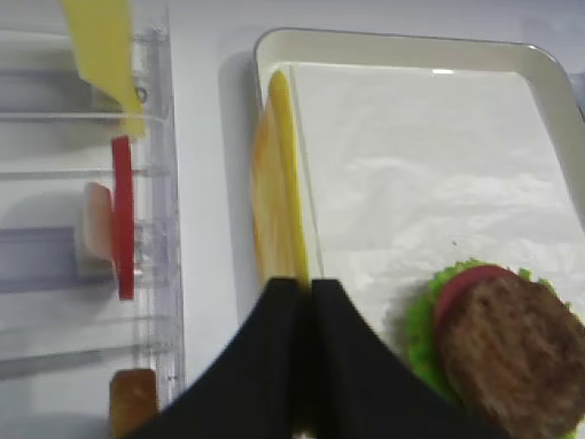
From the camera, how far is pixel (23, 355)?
About 29.1 centimetres.
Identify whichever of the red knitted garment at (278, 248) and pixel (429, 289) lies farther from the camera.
I can't tell, because I don't see any red knitted garment.
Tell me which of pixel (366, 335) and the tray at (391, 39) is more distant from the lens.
The tray at (391, 39).
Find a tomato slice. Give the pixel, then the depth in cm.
(121, 217), 25.4 centimetres
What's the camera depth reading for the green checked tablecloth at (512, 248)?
I can't answer that: there isn't a green checked tablecloth in the photo.
